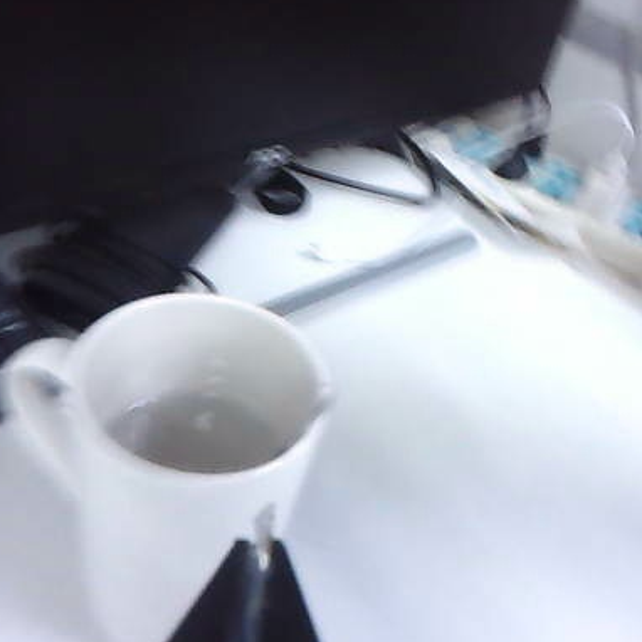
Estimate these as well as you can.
Moving straight along its axis, the tool tip reaches the level of the cup near column 190, row 479 after 9cm.
The left/right gap between the gripper fingers and the cup near column 190, row 479 measures 3cm left.
